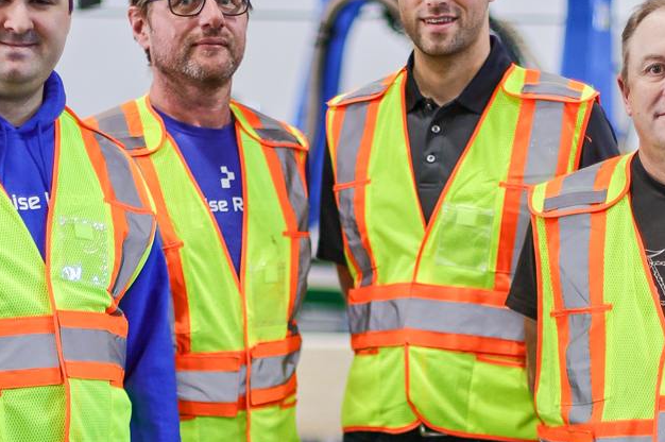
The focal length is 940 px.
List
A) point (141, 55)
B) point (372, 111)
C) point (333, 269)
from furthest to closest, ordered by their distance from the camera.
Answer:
1. point (141, 55)
2. point (333, 269)
3. point (372, 111)

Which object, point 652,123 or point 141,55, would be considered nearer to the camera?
point 652,123

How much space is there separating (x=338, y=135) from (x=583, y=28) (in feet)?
9.84

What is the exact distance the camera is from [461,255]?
215 centimetres

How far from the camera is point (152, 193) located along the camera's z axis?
7.02 ft

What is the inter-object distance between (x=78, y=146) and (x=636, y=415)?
1.18 metres

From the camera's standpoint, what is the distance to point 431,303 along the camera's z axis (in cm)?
215

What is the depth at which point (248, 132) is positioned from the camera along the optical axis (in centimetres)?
230

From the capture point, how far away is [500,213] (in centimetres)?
214

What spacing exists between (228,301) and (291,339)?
0.22 m

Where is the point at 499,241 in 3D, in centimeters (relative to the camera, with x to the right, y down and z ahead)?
(38, 5, 214)

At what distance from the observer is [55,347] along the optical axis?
162 cm

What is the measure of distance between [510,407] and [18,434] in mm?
1048

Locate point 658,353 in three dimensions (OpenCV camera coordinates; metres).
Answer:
(0.62, 0.25, 1.82)

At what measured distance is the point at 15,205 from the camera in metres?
1.65

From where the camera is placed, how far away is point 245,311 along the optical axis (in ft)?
7.06

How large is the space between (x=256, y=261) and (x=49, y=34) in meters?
0.75

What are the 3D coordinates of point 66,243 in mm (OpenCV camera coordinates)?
(-466, 39, 1666)

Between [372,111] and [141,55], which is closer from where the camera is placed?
[372,111]

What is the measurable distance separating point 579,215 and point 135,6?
3.83 feet

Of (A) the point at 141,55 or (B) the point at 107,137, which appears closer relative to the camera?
(B) the point at 107,137

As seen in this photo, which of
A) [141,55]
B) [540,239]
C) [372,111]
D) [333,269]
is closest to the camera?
[540,239]

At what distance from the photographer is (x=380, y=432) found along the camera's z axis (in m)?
2.18
